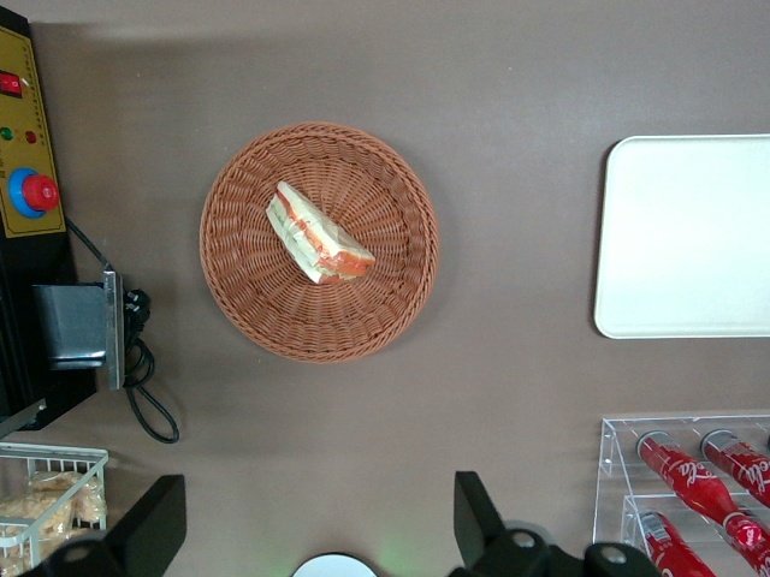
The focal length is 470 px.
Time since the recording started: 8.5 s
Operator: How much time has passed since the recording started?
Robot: 8.5 s have passed since the recording started.
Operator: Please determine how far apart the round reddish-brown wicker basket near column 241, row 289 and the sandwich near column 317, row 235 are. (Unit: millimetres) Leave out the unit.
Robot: 157
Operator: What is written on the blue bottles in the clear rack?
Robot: The bottles are red, not blue.
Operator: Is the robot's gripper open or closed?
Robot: The gripper is open.
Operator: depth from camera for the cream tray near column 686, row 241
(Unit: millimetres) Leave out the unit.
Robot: 614
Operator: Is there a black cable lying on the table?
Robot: Yes, there is.
